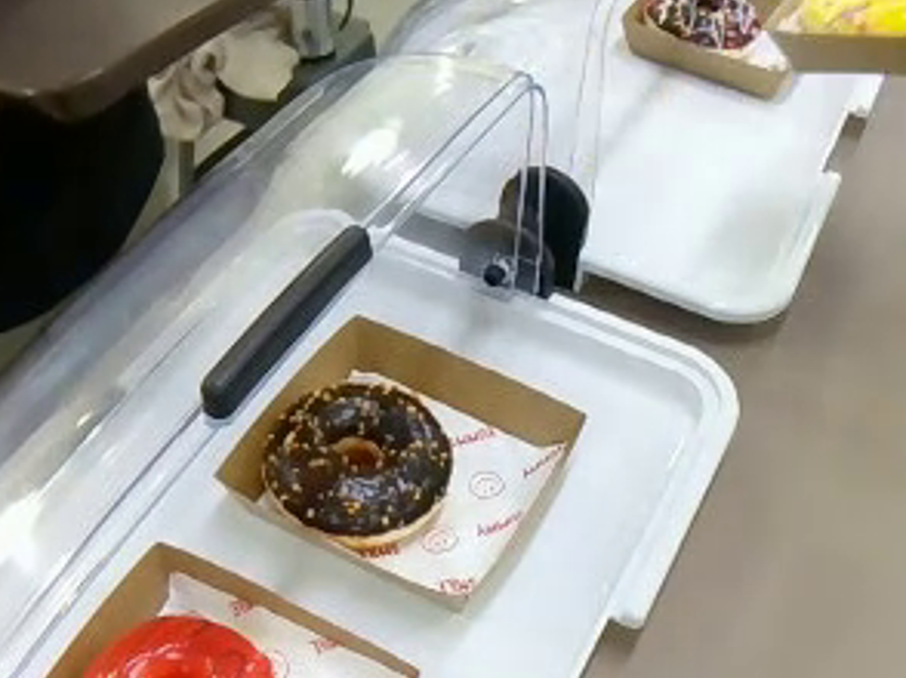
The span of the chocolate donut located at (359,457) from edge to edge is 9.0 cm.
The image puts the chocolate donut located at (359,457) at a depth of 53.5 cm.
